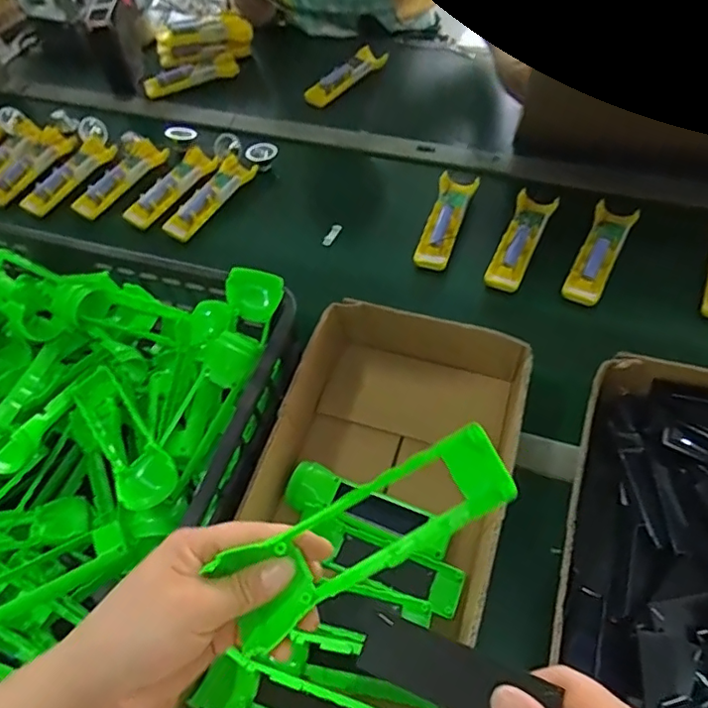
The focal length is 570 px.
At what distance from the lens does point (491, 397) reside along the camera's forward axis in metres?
0.634

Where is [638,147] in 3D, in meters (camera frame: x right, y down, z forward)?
(0.415, -0.302, 0.826)

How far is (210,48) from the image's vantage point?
1073mm

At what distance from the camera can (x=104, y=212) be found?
2.848 feet

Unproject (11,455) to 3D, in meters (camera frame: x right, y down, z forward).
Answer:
(-0.311, 0.092, 0.514)

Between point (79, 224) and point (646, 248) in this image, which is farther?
point (79, 224)

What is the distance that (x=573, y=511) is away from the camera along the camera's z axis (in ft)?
1.625

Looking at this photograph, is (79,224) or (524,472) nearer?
(524,472)

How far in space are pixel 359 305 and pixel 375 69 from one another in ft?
2.063

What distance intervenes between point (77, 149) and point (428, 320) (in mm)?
703

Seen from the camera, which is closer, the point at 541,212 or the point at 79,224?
the point at 541,212

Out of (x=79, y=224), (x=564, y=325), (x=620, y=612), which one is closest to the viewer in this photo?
(x=620, y=612)

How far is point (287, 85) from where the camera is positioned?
1.080 m

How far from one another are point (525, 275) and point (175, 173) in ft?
1.794

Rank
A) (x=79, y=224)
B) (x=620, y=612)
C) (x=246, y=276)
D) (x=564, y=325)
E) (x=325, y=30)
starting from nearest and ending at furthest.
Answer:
(x=620, y=612) → (x=246, y=276) → (x=564, y=325) → (x=79, y=224) → (x=325, y=30)

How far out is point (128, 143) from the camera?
938 mm

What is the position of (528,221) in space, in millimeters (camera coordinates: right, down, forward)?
(232, -176, 753)

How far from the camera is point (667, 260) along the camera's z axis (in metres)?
0.726

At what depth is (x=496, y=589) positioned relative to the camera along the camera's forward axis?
1.823ft

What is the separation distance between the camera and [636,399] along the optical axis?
0.583m

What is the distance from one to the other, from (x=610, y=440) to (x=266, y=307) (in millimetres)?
352

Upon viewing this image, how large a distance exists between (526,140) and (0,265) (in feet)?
2.458

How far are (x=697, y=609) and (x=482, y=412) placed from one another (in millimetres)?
265
